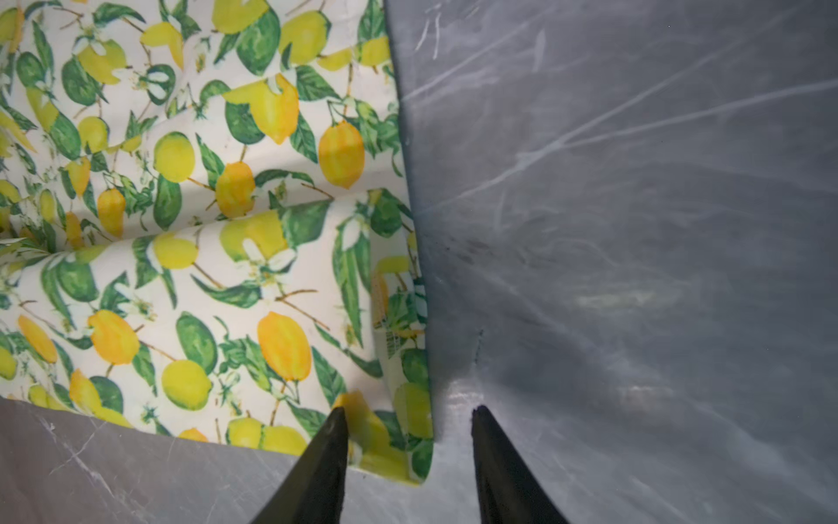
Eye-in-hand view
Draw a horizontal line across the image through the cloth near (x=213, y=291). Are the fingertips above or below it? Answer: below
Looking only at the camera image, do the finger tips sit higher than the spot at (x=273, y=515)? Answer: yes
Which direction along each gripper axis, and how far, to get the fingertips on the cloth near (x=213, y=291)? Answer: 6.7cm left, 3.0cm up, 2.5cm forward
